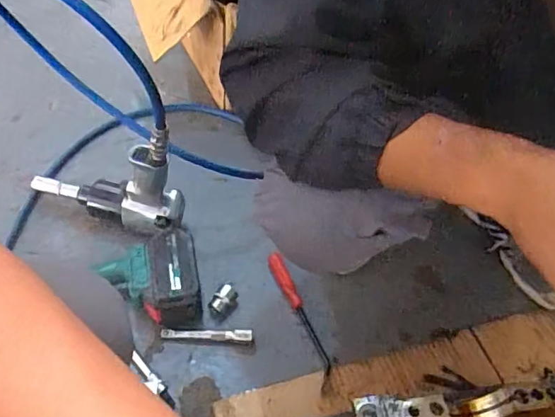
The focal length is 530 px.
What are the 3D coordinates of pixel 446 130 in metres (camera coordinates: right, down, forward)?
(0.127, -0.058, 0.398)

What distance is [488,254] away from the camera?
2.777 feet

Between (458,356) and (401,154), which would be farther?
(458,356)

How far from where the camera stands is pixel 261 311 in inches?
30.35

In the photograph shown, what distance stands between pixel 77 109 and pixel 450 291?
2.454 feet

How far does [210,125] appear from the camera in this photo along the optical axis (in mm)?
989

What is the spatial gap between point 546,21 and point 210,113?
684 millimetres

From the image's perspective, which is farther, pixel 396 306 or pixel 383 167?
pixel 396 306

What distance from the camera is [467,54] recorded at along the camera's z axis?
473 mm

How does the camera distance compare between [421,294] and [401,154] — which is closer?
[401,154]

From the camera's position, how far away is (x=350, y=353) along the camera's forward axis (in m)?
0.731

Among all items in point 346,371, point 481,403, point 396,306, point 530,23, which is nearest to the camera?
point 530,23

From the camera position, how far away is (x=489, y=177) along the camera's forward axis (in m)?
0.383

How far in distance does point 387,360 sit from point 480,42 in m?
0.447

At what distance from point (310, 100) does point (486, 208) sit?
16.9 centimetres

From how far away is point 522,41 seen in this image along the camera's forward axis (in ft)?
1.476

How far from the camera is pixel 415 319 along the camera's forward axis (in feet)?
2.603

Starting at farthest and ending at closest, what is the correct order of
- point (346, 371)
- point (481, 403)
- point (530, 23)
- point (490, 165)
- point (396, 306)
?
point (396, 306)
point (346, 371)
point (481, 403)
point (530, 23)
point (490, 165)

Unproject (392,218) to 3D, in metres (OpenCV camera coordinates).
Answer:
(0.103, 0.009, 0.475)

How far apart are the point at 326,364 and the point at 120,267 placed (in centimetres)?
31.6

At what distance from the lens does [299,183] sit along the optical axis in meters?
0.465

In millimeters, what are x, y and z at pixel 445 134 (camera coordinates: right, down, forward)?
(125, -55, 394)

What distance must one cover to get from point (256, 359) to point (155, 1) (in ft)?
2.265
